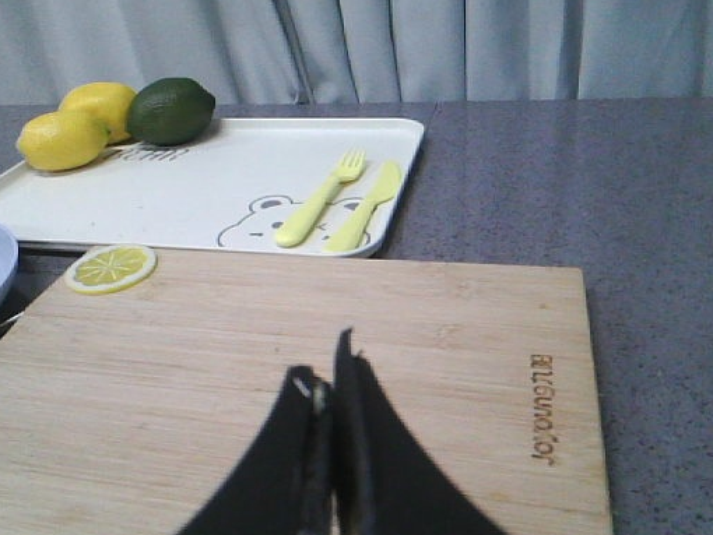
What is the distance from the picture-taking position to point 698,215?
0.473 meters

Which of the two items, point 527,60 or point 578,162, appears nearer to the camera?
point 578,162

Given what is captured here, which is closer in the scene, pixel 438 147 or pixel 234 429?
pixel 234 429

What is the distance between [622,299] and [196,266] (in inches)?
10.18

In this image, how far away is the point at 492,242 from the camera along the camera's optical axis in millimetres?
469

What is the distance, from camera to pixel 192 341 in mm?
372

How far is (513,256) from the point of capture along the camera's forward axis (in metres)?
0.450

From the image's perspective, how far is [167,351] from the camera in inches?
14.47

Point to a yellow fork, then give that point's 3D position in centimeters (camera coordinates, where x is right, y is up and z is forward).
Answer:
[322,199], at (-2.6, 5.3, 52.2)

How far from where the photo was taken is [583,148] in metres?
0.589

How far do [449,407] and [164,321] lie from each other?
173mm

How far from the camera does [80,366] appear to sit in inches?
14.35

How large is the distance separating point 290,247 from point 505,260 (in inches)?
5.69

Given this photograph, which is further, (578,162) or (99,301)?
(578,162)

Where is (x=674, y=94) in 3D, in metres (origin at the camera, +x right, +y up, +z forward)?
(0.306, 0.167, 0.670)

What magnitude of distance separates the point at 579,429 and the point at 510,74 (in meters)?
0.481

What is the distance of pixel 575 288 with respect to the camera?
1.252 ft

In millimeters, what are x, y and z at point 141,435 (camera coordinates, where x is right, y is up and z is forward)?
(-98, -77, 316)
